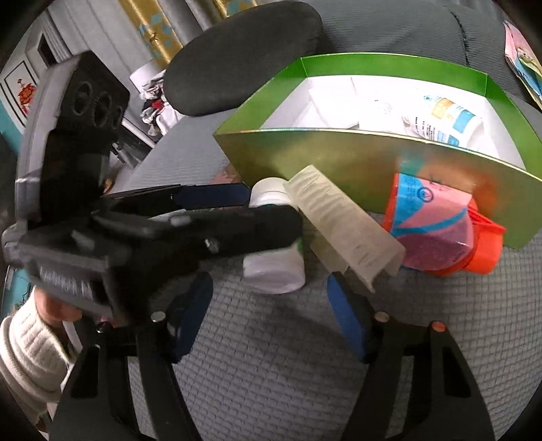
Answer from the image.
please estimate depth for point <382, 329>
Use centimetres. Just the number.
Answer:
6.2
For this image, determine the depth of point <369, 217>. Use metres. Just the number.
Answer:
0.097
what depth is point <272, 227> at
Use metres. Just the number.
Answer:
0.081
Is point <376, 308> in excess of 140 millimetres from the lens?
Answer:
no
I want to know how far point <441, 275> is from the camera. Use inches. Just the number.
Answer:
3.8
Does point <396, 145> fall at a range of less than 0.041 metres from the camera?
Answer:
no
